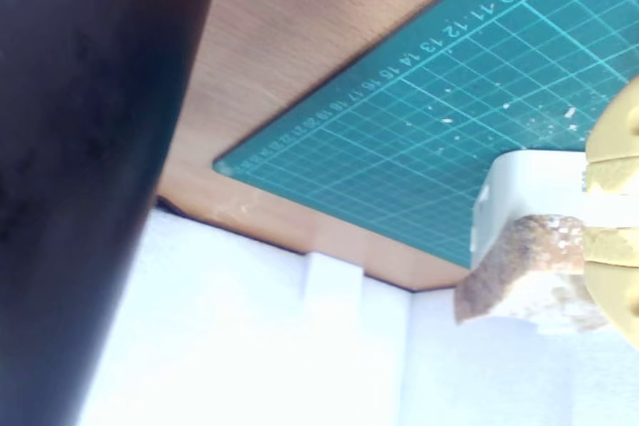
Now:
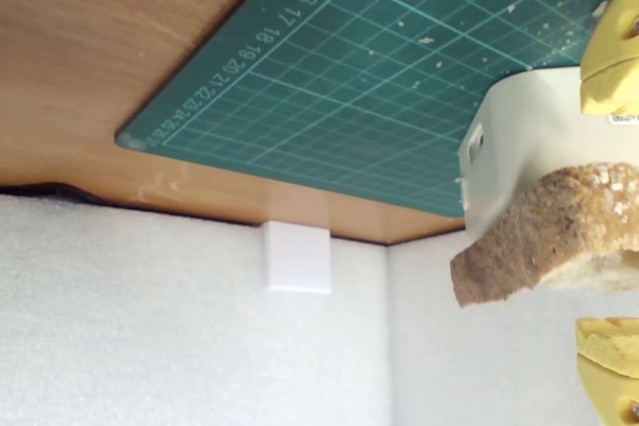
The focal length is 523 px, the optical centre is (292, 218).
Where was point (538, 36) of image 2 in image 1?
[528, 126]
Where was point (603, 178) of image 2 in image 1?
[555, 224]
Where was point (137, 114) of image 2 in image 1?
[234, 149]
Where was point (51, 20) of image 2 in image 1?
[199, 81]
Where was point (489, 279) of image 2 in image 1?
[477, 298]
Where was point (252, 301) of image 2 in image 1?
[291, 316]
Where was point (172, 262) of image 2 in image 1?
[230, 272]
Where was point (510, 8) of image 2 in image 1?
[506, 106]
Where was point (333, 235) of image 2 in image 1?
[366, 274]
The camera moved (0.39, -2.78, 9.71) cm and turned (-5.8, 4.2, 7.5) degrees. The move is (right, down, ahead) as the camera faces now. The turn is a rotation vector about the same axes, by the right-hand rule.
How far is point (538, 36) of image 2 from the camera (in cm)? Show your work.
Same point in image 1: (528, 126)
Lens distortion: small
Without the rotation = (528, 126) rotated by (5.8, -4.2, -7.5) degrees = (471, 46)
Parallax in x = 471 − 538 = -67 px
Pixels from centre = 471 − 292 = 179 px
Depth = (focal length × move right − pixels from centre × move ahead) ÷ parallax = (523 × 0.39 − 179 × 9.71) ÷ (-67) = (203.97 − 1738.09) ÷ (-67) = -1534.12 ÷ (-67) = 22.9 cm
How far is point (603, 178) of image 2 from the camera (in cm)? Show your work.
Same point in image 1: (555, 224)
Lens distortion: small
Without the rotation = (555, 224) rotated by (5.8, -4.2, -7.5) degrees = (506, 141)
Parallax in x = 506 − 603 = -97 px
Pixels from centre = 506 − 292 = 214 px
Depth = (focal length × move right − pixels from centre × move ahead) ÷ parallax = (523 × 0.39 − 214 × 9.71) ÷ (-97) = (203.97 − 2077.94) ÷ (-97) = -1873.97 ÷ (-97) = 19.3 cm
